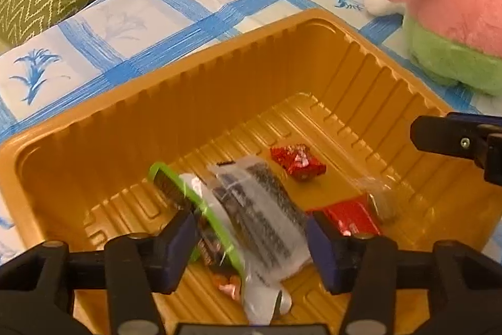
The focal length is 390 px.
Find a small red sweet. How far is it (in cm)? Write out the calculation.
Pixel: (296, 159)
Opposite edges: (285, 172), (309, 149)
Size in pixels = sqrt((309 - 285)**2 + (172 - 149)**2) = 33 px
Actual size ~ 2.4 cm
Depth = focal length * actual size / size in pixels = 390 * 2.4 / 33 = 28.4 cm
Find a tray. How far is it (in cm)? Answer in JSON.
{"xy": [302, 77], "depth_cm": 32.5}
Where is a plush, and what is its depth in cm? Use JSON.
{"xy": [481, 25], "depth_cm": 29.0}
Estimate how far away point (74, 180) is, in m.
0.22
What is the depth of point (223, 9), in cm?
39.6
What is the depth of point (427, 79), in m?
0.38
